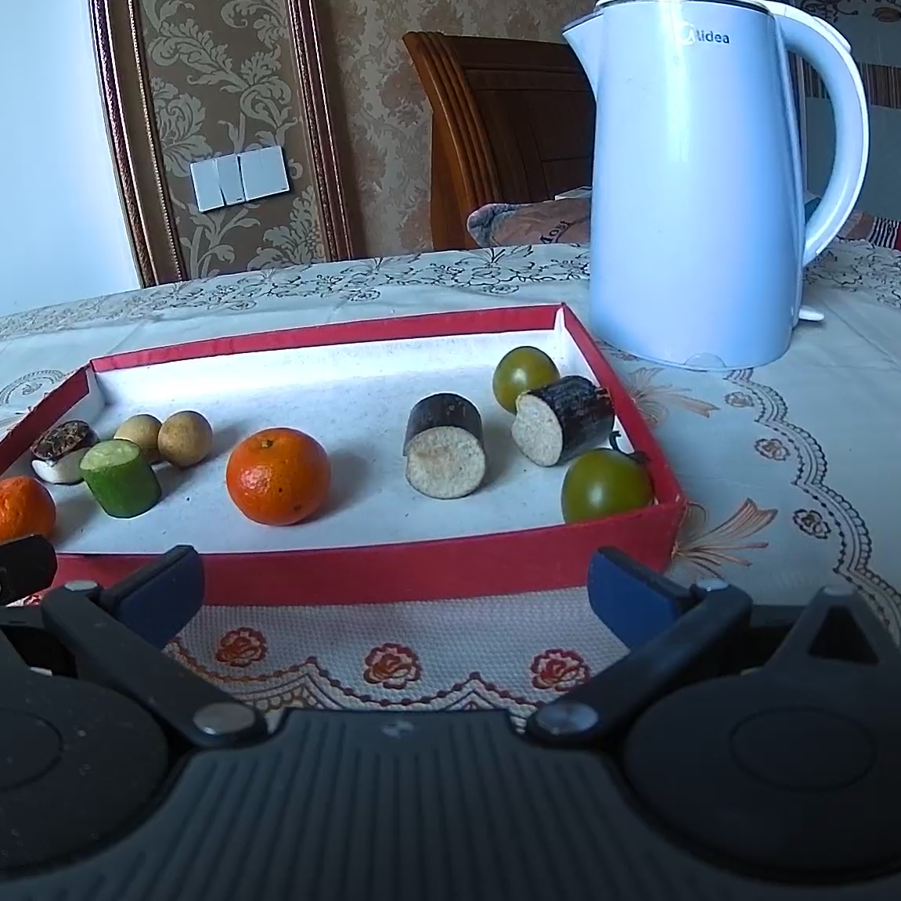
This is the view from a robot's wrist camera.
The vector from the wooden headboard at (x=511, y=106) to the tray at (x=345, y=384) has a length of 1.110 meters.
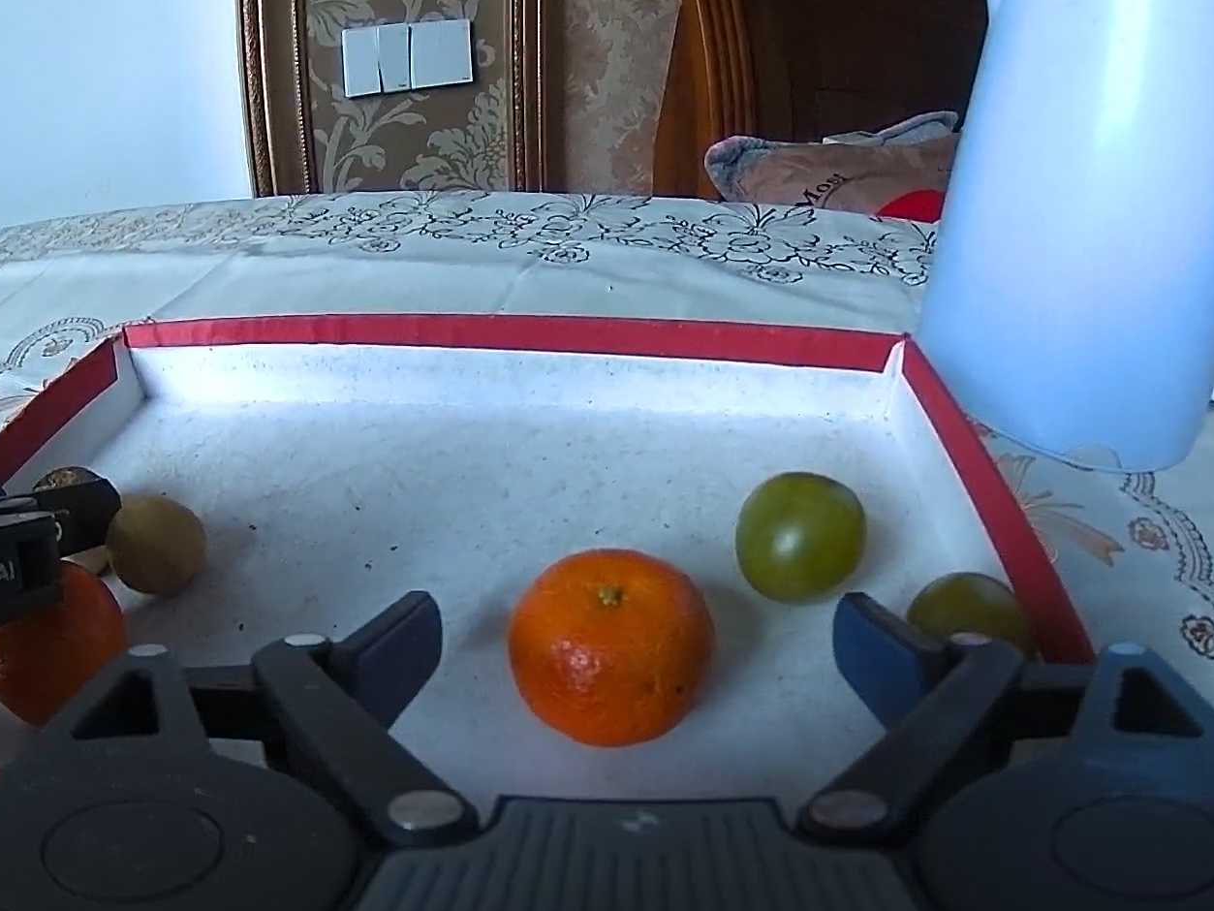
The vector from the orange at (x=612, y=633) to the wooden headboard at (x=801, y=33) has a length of 1.232 meters.
